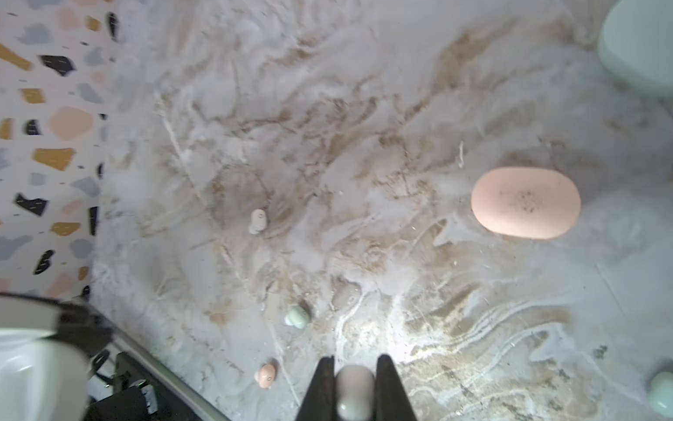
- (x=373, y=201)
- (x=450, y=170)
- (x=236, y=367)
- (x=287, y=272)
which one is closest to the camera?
(x=450, y=170)

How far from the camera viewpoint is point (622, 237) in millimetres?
165

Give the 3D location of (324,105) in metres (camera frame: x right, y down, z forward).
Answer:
(-0.011, -0.097, 0.288)

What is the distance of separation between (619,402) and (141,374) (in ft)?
1.783

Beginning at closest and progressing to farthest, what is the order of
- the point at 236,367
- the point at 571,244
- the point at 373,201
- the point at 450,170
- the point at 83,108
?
the point at 571,244
the point at 450,170
the point at 373,201
the point at 236,367
the point at 83,108

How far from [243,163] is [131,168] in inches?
10.60

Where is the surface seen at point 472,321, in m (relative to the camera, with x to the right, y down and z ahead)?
(0.101, 0.076, 0.211)

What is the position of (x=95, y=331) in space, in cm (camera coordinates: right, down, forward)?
(-9.8, 4.6, 12.9)

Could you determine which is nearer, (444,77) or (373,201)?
(444,77)

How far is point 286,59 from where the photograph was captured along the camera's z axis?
317 millimetres

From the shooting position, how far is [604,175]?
6.67 inches

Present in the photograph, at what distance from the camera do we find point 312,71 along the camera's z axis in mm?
297

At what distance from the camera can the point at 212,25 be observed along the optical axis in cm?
39.0

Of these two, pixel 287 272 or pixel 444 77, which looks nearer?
pixel 444 77

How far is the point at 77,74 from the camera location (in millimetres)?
565

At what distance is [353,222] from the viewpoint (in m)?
0.268

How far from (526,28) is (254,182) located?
28.3cm

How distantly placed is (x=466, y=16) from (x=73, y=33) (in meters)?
0.679

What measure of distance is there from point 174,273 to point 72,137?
0.370 meters

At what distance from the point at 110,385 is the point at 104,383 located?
2.3 cm

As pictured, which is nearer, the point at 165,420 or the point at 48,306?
the point at 48,306

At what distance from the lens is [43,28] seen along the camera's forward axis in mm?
522

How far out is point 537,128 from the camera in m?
0.189
